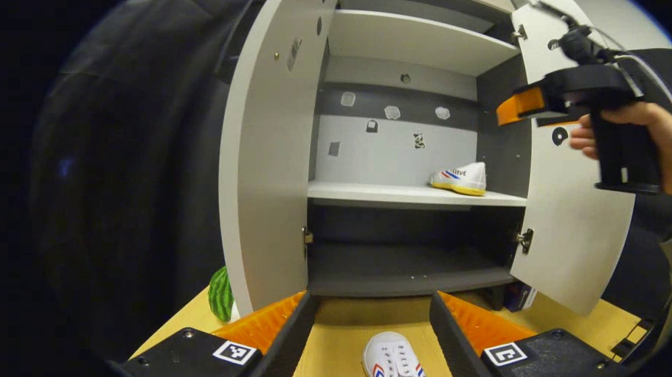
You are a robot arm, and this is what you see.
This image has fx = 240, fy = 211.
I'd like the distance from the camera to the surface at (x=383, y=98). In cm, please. Approximately 64.2cm.
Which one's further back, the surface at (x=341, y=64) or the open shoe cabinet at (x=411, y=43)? The surface at (x=341, y=64).
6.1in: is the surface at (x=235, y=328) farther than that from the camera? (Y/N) N.
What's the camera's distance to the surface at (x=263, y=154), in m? Approximately 0.187m.
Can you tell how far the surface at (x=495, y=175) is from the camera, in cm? Approximately 53.0cm.
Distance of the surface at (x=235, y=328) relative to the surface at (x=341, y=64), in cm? Approximately 74.6cm.
